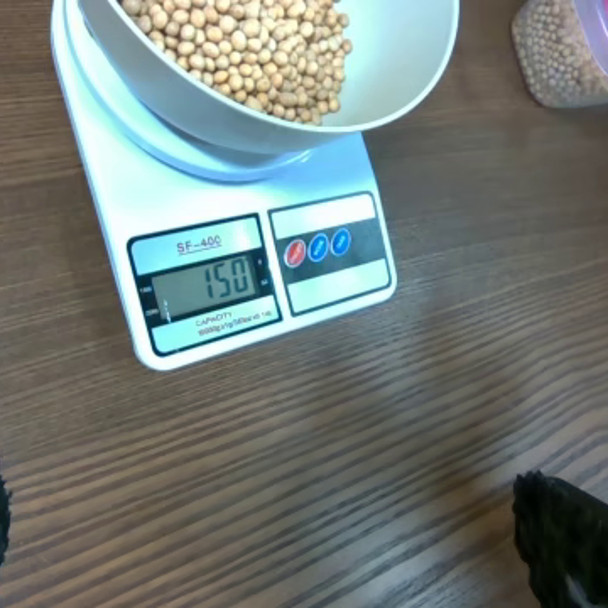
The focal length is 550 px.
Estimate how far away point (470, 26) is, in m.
0.39
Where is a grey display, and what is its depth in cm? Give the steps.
Location: (215, 284)
Edge pixels: (158, 299), (252, 272)
Size in pixels = √((252 - 158)² + (299 - 272)²) = 98 px
True size ≈ 4.8 cm
Distance = focal length · true size / size in pixels = 550 · 4.8 / 98 = 26.9 cm
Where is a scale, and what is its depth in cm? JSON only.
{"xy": [249, 238], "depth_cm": 27.0}
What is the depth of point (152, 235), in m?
0.25
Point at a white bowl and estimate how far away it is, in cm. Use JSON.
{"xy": [402, 31], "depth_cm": 25.8}
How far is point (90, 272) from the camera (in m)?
0.26
